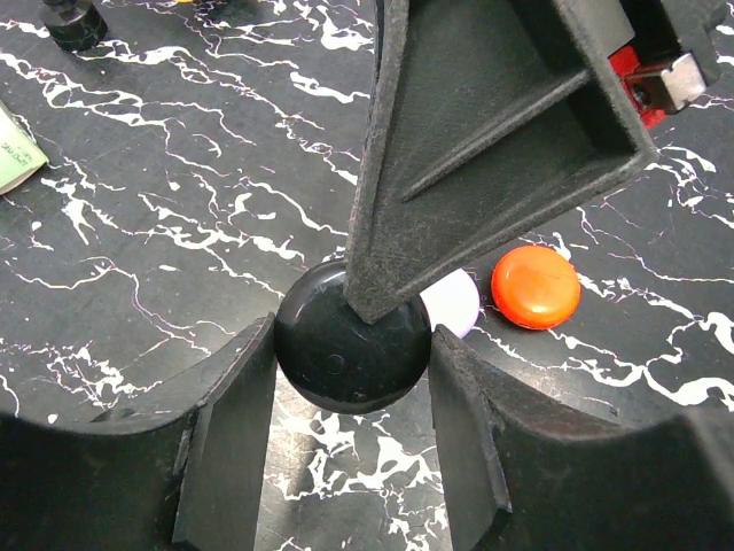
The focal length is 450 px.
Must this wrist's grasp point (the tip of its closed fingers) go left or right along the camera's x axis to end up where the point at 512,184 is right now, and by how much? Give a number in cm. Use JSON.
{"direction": "right", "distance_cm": 3.8}

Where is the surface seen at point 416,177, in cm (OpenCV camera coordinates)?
(1.4, -2.4, 10.7)

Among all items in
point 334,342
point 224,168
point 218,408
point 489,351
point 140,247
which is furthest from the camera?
point 224,168

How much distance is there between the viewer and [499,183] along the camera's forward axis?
10.7cm

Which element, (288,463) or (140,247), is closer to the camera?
(288,463)

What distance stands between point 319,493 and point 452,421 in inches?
5.88

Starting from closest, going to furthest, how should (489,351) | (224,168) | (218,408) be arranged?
(218,408), (489,351), (224,168)

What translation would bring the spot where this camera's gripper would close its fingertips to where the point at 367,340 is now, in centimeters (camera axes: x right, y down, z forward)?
(0.4, -0.1, -1.8)

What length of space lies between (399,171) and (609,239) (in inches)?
9.17

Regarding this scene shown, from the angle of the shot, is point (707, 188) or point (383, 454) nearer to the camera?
point (383, 454)

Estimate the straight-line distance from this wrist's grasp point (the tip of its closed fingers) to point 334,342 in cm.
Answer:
1.8

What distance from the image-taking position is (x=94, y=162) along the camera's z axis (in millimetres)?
306

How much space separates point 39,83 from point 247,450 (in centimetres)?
36.2

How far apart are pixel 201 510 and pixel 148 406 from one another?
0.020 m

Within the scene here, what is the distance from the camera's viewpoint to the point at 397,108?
10.2cm

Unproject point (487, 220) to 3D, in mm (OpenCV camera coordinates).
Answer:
(32, -14, 111)

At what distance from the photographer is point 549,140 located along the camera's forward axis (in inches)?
4.03

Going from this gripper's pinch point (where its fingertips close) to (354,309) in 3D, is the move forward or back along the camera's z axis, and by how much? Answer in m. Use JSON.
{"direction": "back", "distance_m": 0.024}

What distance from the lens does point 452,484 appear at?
0.110m

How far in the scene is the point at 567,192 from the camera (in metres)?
0.101

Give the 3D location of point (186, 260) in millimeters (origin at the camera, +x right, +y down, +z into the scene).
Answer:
(-107, -12, 279)

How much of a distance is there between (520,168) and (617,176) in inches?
0.81

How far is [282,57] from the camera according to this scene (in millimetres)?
341

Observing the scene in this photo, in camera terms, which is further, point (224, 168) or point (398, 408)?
point (224, 168)

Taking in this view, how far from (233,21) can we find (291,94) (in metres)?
0.092

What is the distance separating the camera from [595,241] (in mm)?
284

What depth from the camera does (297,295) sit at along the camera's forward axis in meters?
0.134
